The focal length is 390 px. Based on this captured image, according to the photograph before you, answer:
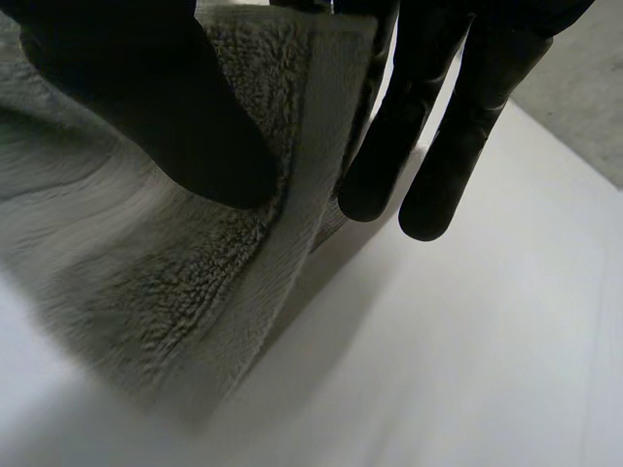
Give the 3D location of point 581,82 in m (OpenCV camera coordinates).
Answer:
(0.363, -0.197, 0.504)

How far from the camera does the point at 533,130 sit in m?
0.533

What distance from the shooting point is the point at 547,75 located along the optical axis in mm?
522

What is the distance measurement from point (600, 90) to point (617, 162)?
4.00 inches

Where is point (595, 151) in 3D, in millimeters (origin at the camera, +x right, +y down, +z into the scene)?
(400, -110, 529)

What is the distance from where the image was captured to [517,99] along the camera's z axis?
0.555 metres

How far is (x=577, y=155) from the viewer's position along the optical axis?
54.2 centimetres

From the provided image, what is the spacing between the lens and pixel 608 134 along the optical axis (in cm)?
51.2

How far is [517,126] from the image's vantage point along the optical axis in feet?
1.709

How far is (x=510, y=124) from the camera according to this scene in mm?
523

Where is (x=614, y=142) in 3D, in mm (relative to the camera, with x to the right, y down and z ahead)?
(413, -118, 511)

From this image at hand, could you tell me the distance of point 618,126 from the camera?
1.648 ft

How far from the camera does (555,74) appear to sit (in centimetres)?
51.7
